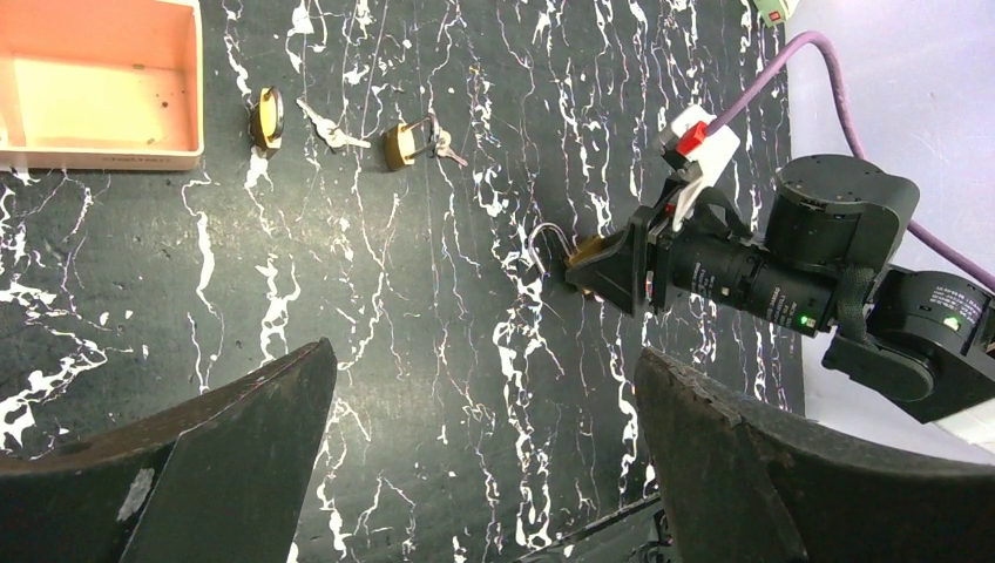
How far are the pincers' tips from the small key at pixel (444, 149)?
29.4 centimeters
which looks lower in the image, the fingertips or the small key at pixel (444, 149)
the fingertips
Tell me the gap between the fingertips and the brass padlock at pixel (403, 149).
25.3 centimeters
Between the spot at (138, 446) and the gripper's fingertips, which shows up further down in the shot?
the spot at (138, 446)
